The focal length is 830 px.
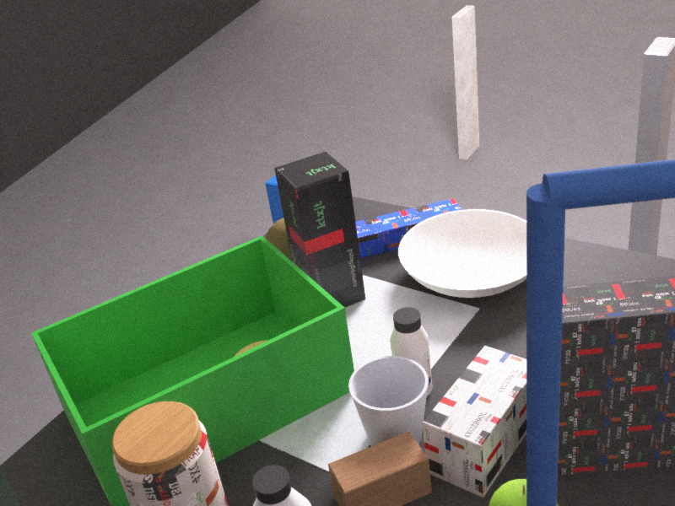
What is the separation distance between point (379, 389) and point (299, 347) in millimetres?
100

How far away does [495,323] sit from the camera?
104.2cm

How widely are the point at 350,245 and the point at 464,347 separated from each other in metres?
0.194

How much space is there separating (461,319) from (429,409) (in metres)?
0.164

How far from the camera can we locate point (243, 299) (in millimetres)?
1076

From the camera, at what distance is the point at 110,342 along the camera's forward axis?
39.24 inches

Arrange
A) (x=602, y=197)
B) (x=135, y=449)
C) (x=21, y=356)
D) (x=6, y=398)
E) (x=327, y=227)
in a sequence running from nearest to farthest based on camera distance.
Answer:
1. (x=602, y=197)
2. (x=135, y=449)
3. (x=327, y=227)
4. (x=6, y=398)
5. (x=21, y=356)

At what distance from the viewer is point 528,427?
0.515 m

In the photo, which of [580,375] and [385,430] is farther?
[385,430]

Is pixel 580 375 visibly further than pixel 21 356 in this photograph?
No

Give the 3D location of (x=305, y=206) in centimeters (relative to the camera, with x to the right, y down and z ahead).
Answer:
(-3.8, -5.7, 100.5)

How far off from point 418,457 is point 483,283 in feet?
1.173

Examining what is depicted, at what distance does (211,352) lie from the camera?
3.474 ft

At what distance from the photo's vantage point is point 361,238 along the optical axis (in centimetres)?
118.5

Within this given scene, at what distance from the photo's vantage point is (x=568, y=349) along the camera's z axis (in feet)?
2.426

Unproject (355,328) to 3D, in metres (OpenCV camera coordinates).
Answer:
(0.023, 0.098, 1.067)

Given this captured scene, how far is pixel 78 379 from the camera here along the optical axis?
39.14 inches
